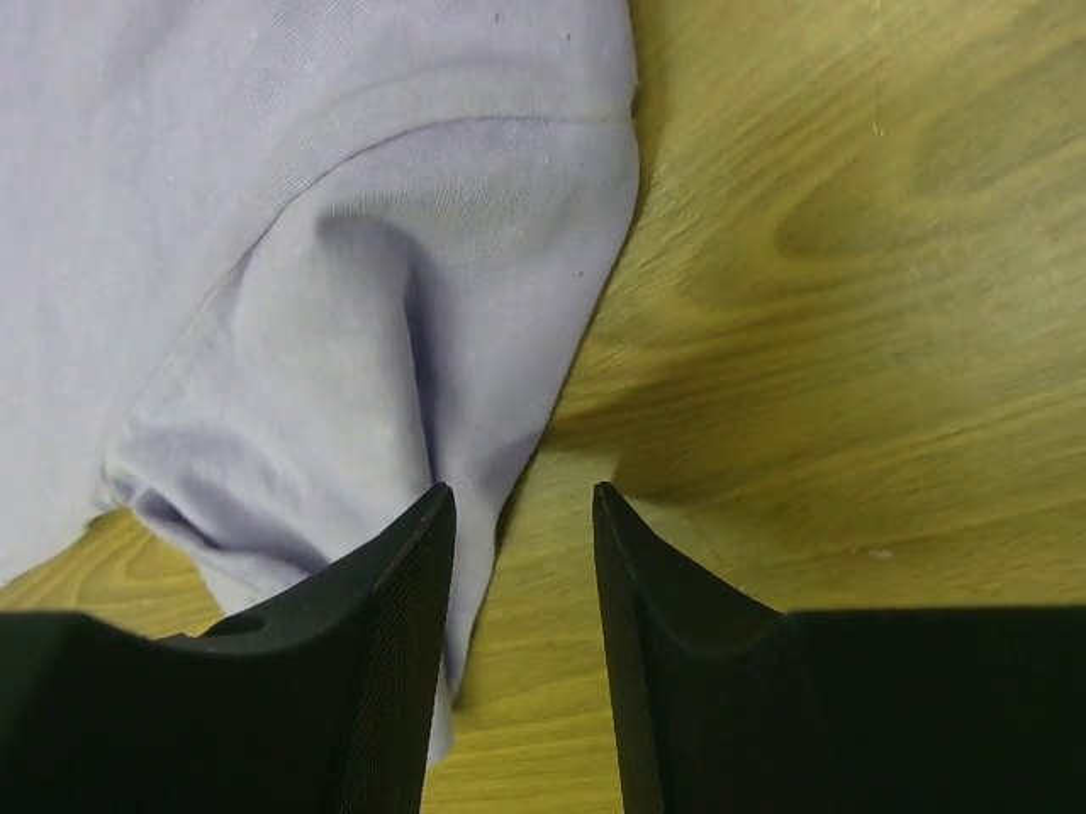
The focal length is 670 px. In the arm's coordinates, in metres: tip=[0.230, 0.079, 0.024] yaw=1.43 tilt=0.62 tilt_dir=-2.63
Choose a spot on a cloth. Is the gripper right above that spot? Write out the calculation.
Cloth: pixel (311, 233)
Where the gripper would land: (544, 473)
Error right in the image ≈ -0.043 m
Error up in the image ≈ 0.056 m
Image right, in the arm's axes = (cos(yaw), sin(yaw)) = (cos(1.43), sin(1.43)) = (0.140, 0.990)
Image up, in the arm's axes = (-sin(yaw), cos(yaw)) = (-0.990, 0.140)
Move = error right · image right + error up · image up = -0.043 · (0.140, 0.990) + 0.056 · (-0.990, 0.140) = (-0.061, -0.035) m
New position = tip + move = (0.230, 0.079) + (-0.061, -0.035) = (0.169, 0.044) m
Length of the move = √((-0.061)² + (-0.035)²) = 0.070 m
Lined up (within 0.02 m)? 0.070 ≥ 0.02, so no
